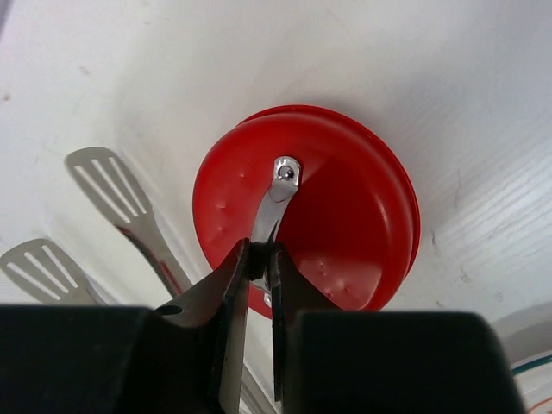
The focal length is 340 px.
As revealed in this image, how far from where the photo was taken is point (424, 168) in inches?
6.79

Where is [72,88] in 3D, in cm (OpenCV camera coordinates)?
(-13.9, -8.4, 22.7)

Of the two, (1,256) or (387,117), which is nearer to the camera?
(387,117)

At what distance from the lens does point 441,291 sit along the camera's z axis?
0.189 metres

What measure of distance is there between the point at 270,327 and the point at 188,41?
190 millimetres

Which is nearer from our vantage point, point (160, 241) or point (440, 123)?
point (440, 123)

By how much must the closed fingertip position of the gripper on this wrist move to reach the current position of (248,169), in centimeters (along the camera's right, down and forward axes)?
(-0.6, -3.5, -0.2)

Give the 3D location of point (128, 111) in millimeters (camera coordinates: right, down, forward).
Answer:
(-97, -66, 219)

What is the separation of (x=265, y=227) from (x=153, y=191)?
0.127 m

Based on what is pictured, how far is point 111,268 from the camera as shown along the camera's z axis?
0.271 metres

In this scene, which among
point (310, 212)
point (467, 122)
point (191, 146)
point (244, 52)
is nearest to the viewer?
point (310, 212)

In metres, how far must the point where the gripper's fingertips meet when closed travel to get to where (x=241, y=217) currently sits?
0.018

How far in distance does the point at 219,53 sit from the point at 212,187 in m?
0.082

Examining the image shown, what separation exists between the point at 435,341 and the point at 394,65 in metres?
0.161

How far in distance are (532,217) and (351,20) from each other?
13.1 cm

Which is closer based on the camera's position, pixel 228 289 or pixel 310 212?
pixel 228 289

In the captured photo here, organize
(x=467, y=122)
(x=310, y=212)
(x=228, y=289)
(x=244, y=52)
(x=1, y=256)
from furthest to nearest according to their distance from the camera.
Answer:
1. (x=1, y=256)
2. (x=244, y=52)
3. (x=467, y=122)
4. (x=310, y=212)
5. (x=228, y=289)

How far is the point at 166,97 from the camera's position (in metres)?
0.207

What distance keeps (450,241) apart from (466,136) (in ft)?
0.182

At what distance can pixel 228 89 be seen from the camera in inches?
7.60

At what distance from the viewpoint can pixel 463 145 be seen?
16.3cm

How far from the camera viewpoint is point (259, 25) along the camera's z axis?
0.580 ft

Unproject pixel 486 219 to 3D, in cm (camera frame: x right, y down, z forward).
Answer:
(10.7, 0.4, 17.0)

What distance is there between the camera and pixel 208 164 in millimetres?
160

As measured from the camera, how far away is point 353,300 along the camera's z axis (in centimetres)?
14.6

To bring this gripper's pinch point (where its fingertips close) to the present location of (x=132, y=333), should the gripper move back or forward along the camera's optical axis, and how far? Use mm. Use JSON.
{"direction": "back", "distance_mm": 113}

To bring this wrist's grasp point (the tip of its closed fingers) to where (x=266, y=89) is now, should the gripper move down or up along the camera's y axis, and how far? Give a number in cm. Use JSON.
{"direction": "up", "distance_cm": 8.4}
